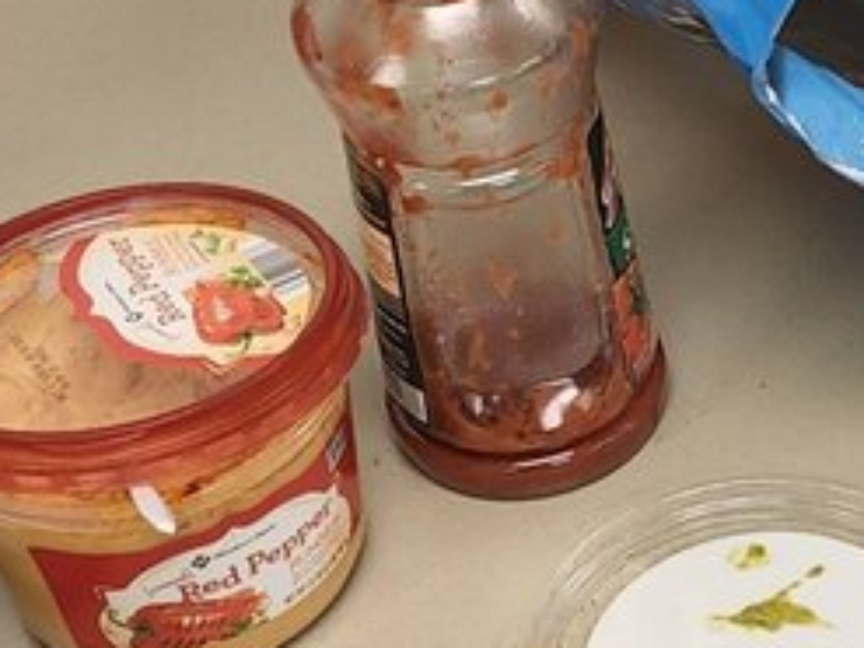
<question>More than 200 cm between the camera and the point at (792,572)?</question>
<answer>nope</answer>
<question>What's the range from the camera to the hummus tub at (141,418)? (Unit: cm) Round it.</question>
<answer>around 106 cm</answer>
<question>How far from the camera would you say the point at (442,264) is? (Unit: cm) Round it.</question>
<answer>around 113 cm</answer>
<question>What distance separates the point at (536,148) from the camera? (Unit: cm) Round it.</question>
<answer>around 111 cm</answer>
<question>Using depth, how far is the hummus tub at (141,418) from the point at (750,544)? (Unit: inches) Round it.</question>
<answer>around 7 in</answer>
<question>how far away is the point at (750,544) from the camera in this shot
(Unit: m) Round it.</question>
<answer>around 1.14 m</answer>
